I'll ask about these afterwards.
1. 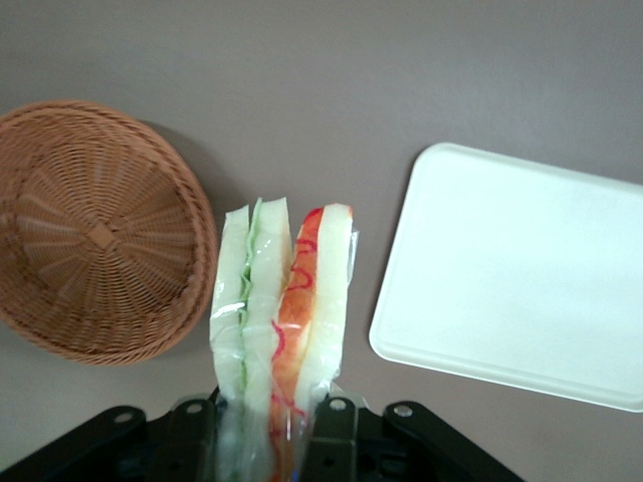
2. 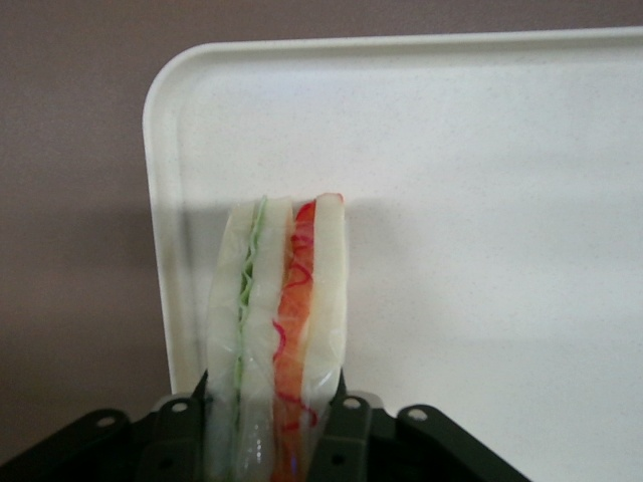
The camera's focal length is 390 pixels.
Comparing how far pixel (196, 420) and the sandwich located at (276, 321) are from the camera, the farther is the sandwich located at (276, 321).
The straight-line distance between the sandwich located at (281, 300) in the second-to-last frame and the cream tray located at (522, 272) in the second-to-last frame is 408 mm.
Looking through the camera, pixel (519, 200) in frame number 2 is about 177 mm away.
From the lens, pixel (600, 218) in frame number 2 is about 177 mm away.
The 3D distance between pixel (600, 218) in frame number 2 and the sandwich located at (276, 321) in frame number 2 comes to 155 mm.
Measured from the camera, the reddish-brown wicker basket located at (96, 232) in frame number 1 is 459 mm away.
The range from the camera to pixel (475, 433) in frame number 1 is 507 mm.
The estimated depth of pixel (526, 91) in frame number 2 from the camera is 169 mm.
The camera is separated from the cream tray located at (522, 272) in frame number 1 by 450 mm.
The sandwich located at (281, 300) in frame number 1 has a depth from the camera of 123 mm.
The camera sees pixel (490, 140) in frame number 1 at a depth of 419 mm.
